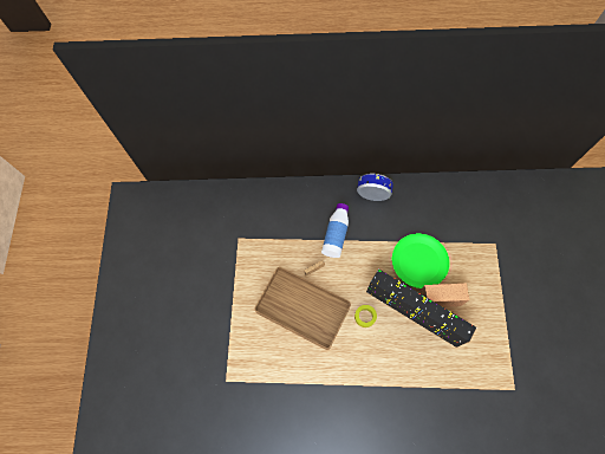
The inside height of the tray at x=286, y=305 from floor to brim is 0.022 m.
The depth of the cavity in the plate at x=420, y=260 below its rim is 0.013 m.
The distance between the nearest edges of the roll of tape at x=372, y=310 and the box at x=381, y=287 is 0.027 m.
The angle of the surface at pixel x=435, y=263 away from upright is 87°.
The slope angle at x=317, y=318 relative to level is 0°.
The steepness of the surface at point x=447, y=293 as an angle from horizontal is 0°.
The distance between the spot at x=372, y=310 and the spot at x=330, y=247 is 0.172 m.
